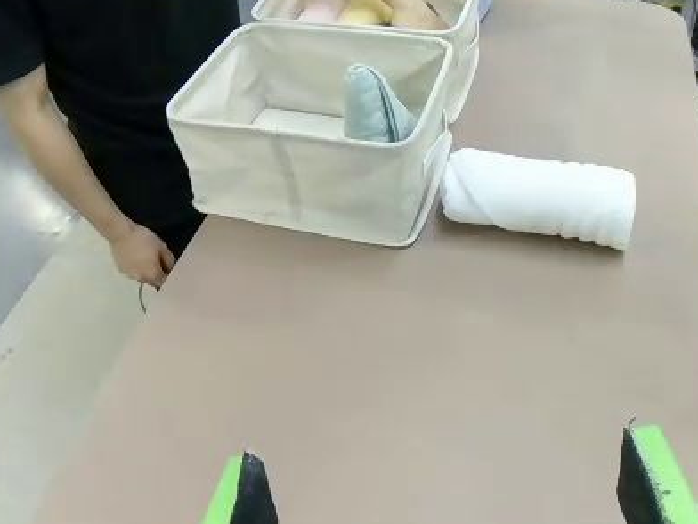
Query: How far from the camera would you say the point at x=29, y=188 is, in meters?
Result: about 2.197 m
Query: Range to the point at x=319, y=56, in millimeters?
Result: about 801 mm
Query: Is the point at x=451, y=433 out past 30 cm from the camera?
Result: yes
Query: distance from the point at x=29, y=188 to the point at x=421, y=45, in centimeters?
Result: about 193.5 cm
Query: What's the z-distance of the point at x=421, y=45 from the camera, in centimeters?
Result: about 74.2 cm
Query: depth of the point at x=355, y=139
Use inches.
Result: about 24.5 in
